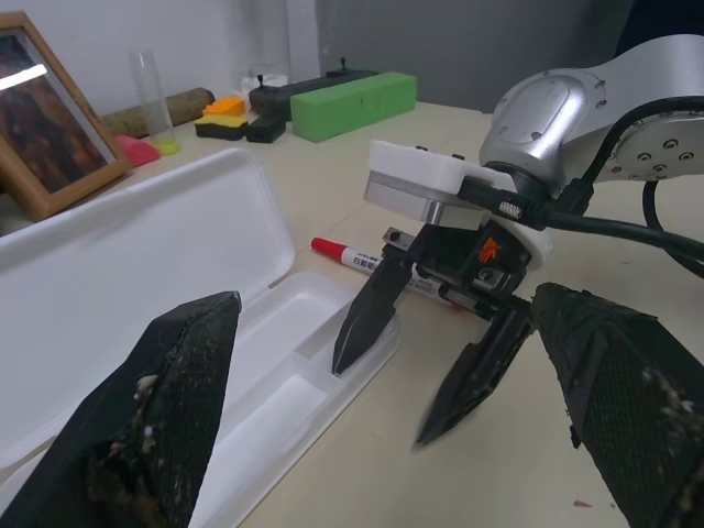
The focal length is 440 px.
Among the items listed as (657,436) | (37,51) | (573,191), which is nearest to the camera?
(657,436)

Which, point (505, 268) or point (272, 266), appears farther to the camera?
point (272, 266)

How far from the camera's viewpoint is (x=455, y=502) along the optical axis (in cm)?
18.7

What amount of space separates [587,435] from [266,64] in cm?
76.4

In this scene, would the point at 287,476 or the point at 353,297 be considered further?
the point at 353,297

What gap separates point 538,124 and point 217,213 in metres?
0.19

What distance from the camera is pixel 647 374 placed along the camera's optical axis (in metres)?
0.06

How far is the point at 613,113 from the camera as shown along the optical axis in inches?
7.62

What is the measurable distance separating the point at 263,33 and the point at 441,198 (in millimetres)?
667

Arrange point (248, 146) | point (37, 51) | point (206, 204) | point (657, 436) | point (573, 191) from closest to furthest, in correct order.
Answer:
point (657, 436), point (573, 191), point (206, 204), point (37, 51), point (248, 146)

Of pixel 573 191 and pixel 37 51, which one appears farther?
pixel 37 51

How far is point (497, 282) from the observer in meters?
0.21

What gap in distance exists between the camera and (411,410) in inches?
8.85

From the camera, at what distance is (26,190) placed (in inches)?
15.63

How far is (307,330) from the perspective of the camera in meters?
0.28

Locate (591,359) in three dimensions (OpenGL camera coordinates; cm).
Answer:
(4.4, -1.7, -7.8)

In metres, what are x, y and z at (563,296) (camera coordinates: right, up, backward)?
(0.045, -0.006, -0.091)

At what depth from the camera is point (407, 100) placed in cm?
66.6

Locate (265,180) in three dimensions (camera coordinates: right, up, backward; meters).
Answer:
(-0.059, 0.058, -0.298)

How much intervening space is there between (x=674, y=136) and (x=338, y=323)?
0.20 m

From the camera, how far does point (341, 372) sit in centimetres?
24.1

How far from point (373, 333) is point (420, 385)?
0.125ft

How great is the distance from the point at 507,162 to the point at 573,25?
2.775 ft
